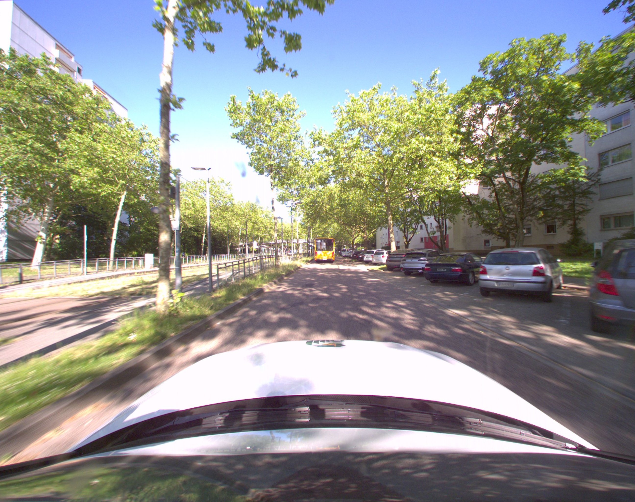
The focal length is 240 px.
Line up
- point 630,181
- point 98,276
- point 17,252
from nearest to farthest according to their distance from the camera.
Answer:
point 98,276
point 630,181
point 17,252

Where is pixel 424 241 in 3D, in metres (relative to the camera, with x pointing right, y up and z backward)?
(22.42, 1.70, -51.94)

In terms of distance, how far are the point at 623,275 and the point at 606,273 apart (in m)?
0.17

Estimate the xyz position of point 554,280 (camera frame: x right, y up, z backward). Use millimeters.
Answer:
(6683, -880, -6831)

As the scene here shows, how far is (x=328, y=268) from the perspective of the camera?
66.8 feet

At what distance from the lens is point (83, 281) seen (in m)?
12.2

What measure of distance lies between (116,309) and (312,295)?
17.7ft

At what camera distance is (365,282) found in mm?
11147

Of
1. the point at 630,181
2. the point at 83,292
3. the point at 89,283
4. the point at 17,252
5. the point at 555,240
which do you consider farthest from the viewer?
the point at 17,252

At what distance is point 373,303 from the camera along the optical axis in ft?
22.4

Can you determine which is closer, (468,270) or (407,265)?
(468,270)

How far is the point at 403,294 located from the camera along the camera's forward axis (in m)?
7.97

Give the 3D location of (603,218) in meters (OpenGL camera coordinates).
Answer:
(26.25, 2.89, -22.14)

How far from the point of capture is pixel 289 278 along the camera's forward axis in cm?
1321

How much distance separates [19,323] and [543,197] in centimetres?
3168

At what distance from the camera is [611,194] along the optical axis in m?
20.6

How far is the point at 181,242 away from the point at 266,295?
57732 millimetres

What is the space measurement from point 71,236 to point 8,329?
47.4 meters

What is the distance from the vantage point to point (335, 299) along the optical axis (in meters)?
7.42

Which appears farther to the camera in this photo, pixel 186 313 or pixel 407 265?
pixel 407 265

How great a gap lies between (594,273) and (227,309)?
7.08 m

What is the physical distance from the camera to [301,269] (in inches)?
776

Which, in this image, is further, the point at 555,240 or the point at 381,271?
the point at 555,240
